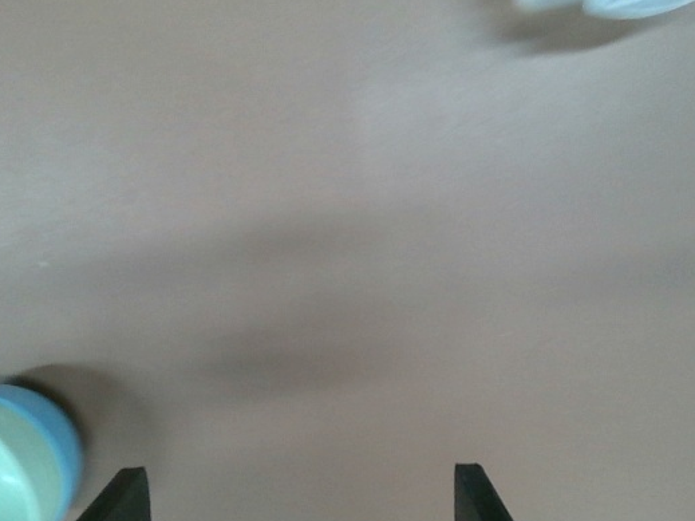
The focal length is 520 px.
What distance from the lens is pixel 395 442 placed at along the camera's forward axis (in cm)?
40.7

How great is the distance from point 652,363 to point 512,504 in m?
0.155

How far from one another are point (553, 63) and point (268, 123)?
0.194m

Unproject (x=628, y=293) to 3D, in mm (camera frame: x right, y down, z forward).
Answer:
(201, 24, 372)

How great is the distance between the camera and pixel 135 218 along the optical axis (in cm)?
38.6

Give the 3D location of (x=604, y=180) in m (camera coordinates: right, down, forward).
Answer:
(0.175, -0.055, 0.358)

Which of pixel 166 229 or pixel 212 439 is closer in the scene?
pixel 166 229

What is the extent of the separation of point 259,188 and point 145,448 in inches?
9.46

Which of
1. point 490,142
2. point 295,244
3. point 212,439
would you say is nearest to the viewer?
point 490,142

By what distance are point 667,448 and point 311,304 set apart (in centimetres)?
29.3

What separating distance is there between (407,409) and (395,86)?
238 millimetres

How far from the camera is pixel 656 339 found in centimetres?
37.6

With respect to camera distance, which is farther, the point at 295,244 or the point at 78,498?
the point at 78,498

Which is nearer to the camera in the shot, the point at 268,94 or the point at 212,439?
the point at 268,94

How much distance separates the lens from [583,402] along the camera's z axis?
1.275ft

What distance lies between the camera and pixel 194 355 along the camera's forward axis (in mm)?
404

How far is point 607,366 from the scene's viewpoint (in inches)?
15.03

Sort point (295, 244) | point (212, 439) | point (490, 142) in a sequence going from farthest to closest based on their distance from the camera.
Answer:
point (212, 439) → point (295, 244) → point (490, 142)

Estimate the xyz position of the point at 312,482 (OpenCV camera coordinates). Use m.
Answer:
(-0.029, 0.184, 0.419)

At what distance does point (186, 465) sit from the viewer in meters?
0.424

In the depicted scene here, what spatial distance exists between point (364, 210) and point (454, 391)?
15.4 centimetres

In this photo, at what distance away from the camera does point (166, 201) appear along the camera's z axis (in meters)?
0.382

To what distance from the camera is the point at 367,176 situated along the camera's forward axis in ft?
1.208
